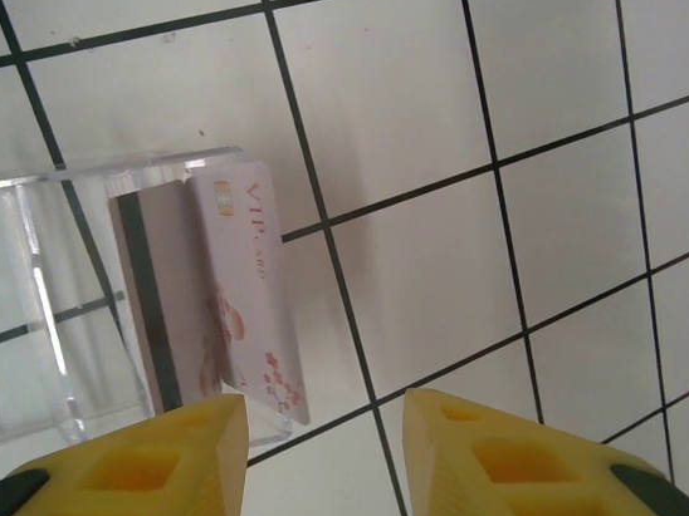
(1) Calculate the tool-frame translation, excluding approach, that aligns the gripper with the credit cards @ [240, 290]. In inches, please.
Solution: Aligning the claw with the credit cards @ [240, 290] in the gripper frame takes 1.1 in left and 1.0 in down.
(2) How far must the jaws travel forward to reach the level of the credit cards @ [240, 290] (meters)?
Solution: The along-axis distance from the fingertips to the credit cards @ [240, 290] works out to 0.080 m.
